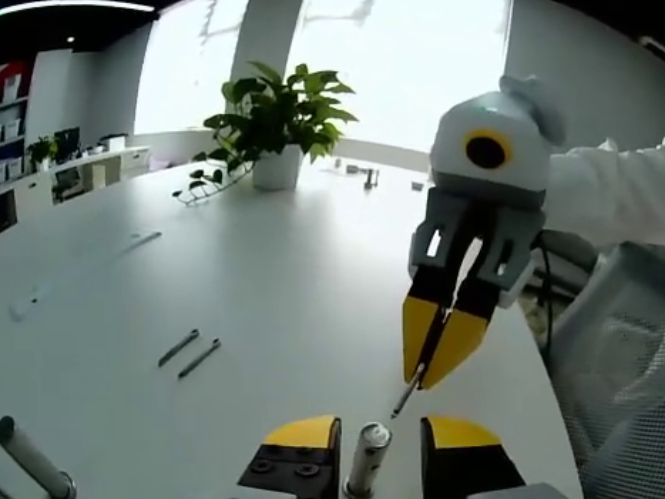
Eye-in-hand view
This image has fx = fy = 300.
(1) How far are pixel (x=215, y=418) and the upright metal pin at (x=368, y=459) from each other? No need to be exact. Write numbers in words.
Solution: Twelve centimetres
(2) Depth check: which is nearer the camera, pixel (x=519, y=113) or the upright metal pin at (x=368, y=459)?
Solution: The upright metal pin at (x=368, y=459)
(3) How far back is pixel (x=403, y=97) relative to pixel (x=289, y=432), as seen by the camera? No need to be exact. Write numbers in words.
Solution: Two hundred seven centimetres
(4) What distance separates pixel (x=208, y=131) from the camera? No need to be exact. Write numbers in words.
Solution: Two hundred eighty-nine centimetres
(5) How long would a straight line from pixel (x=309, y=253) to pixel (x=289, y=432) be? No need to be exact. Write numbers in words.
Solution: Thirty-five centimetres
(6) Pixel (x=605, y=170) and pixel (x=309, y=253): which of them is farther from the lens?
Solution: Pixel (x=309, y=253)
